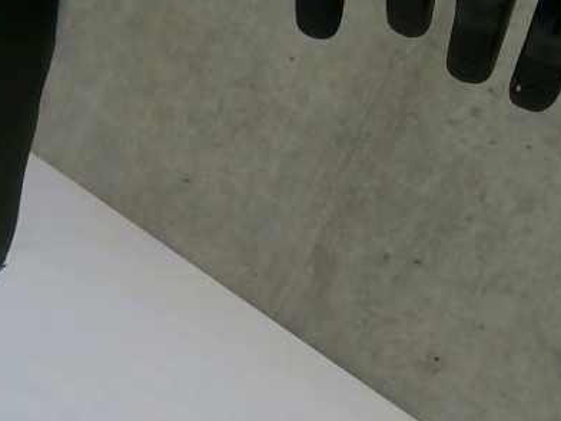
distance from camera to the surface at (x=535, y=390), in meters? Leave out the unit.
0.614

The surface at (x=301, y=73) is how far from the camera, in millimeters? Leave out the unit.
746

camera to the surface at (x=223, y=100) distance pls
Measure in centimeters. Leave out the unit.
79.8

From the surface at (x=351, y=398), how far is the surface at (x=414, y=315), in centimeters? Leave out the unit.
12.6

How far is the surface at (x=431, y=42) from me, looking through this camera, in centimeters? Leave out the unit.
67.2

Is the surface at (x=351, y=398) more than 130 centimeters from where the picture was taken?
nope

